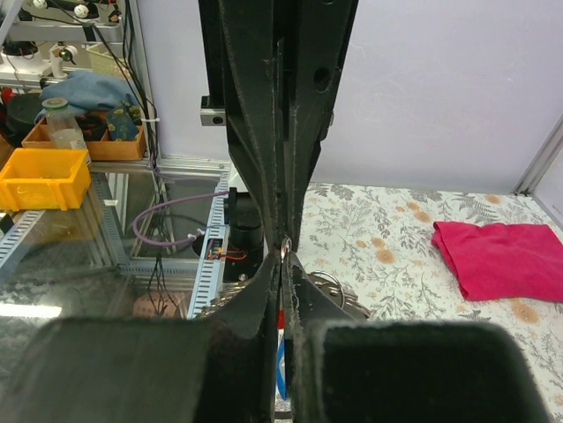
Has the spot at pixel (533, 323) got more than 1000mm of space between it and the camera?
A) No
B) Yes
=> A)
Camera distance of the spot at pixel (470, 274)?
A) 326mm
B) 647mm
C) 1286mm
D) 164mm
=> B)
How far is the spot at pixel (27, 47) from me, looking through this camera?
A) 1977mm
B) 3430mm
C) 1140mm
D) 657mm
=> C)
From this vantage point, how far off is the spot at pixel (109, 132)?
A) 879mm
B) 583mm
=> A)
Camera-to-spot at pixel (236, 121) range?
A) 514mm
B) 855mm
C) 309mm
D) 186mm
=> D)
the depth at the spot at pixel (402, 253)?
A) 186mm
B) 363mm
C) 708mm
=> C)
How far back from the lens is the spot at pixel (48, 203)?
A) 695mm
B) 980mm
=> A)
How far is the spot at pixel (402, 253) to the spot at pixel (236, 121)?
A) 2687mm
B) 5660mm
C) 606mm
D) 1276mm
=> C)
